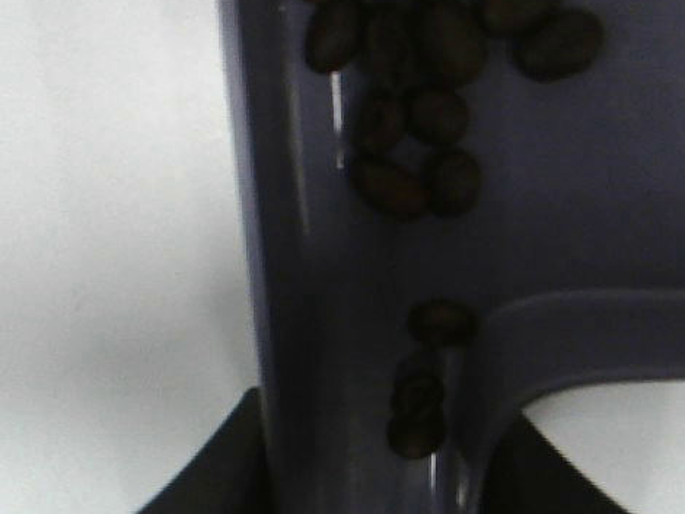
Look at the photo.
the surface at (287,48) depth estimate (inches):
4.3
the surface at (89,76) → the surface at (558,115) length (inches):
2.8
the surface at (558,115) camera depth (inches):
4.5
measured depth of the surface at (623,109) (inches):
4.4
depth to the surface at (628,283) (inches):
4.7
